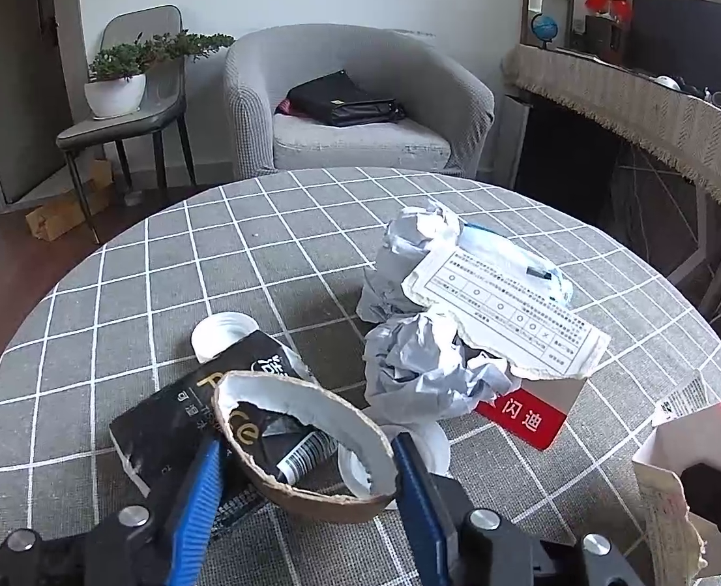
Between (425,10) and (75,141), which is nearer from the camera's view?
(75,141)

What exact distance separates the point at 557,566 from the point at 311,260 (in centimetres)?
20.8

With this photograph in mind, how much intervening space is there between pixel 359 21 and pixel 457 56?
403 mm

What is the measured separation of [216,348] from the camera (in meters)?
0.176

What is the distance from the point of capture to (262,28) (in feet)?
4.088

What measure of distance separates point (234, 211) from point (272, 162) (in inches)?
28.72

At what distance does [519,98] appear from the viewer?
136.4 cm

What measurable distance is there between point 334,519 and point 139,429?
72mm

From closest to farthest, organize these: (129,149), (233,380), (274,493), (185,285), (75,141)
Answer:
(274,493) < (233,380) < (185,285) < (75,141) < (129,149)

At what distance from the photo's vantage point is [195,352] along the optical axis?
169mm

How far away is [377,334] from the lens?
14.4 centimetres

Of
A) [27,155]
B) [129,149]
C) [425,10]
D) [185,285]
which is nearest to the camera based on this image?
[185,285]

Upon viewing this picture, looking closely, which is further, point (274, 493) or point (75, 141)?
point (75, 141)

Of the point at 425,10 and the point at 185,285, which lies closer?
the point at 185,285

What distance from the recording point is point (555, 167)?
137.8 centimetres

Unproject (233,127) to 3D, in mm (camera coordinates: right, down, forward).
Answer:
(-291, -407, 877)

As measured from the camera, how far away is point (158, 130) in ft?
3.457

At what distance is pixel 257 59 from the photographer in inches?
38.16

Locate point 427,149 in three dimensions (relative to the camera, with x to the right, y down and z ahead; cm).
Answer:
(18.8, -39.1, 103.3)

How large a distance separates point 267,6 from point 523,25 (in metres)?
0.997

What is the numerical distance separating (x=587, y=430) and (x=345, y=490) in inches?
4.49

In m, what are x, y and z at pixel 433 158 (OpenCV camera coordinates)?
(0.204, -0.367, 1.045)

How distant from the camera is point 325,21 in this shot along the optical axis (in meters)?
1.261
